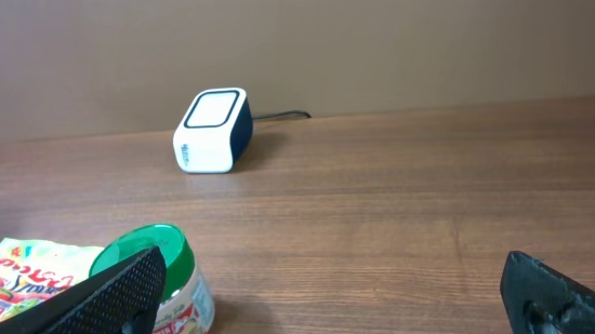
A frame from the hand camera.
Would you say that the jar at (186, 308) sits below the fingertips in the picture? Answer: Yep.
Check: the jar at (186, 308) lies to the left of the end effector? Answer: Yep.
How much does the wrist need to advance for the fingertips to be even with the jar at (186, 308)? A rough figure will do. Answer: ~4 inches.
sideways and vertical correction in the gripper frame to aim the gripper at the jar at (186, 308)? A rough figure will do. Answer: 4 inches left; 5 inches down.
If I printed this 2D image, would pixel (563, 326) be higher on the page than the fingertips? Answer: Nope.
